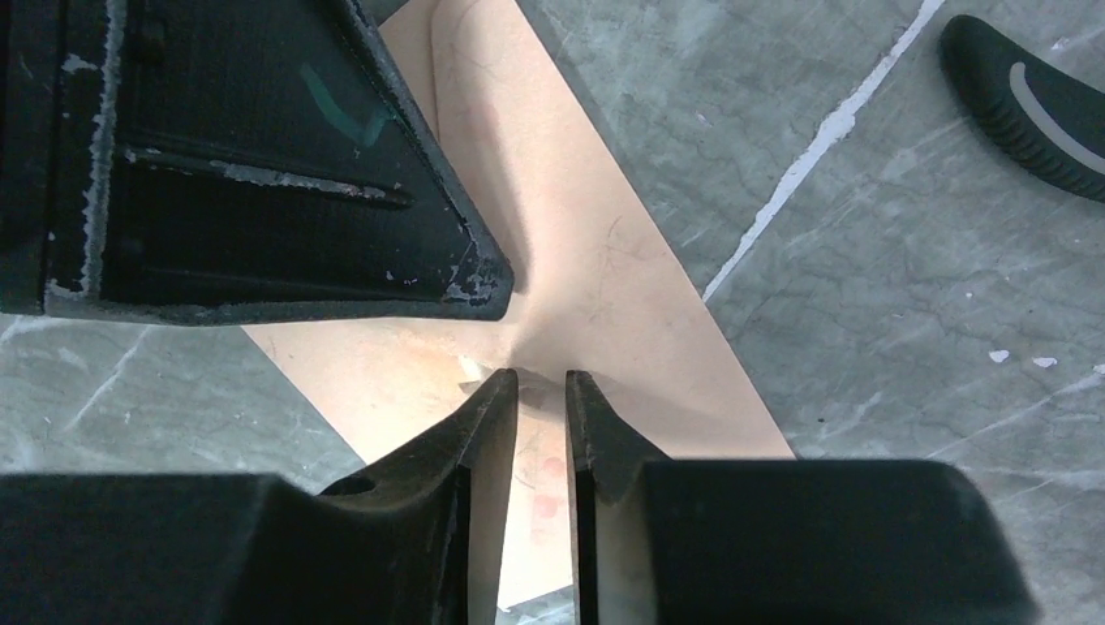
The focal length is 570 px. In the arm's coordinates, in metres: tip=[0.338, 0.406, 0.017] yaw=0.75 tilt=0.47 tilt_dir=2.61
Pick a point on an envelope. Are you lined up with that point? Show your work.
Envelope: at (607, 315)
Going straight down, the gripper lands at: (542, 375)
Gap right in the picture ≈ 0.017 m
Gap up in the picture ≈ 0.018 m
Picture right, in the arm's axes = (cos(yaw), sin(yaw)) = (cos(0.75), sin(0.75)) = (0.732, 0.682)
Picture up, in the arm's axes = (-sin(yaw), cos(yaw)) = (-0.682, 0.732)
Move = gap right × picture right + gap up × picture up = 0.017 × (0.732, 0.682) + 0.018 × (-0.682, 0.732) = (0.000, 0.025) m
Goal = tip + move = (0.338, 0.406) + (0.000, 0.025) = (0.338, 0.431) m
Distance to move = √(0.000² + 0.025²) = 0.025 m
Lined up (within 0.02 m)? 0.025 ≥ 0.02, so no
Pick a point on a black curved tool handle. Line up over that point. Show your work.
Black curved tool handle: at (1037, 110)
Going straight down, the gripper lands at: (542, 375)
Gap right in the picture ≈ 0.097 m
Gap up in the picture ≈ 0.069 m
Picture right, in the arm's axes = (cos(yaw), sin(yaw)) = (cos(0.75), sin(0.75)) = (0.732, 0.682)
Picture up, in the arm's axes = (-sin(yaw), cos(yaw)) = (-0.682, 0.732)
Move = gap right × picture right + gap up × picture up = 0.097 × (0.732, 0.682) + 0.069 × (-0.682, 0.732) = (0.024, 0.117) m
Goal = tip + move = (0.338, 0.406) + (0.024, 0.117) = (0.362, 0.523) m
Distance to move = √(0.024² + 0.117²) = 0.119 m
Lined up to begin with (within 0.02 m)? 0.119 ≥ 0.02, so no
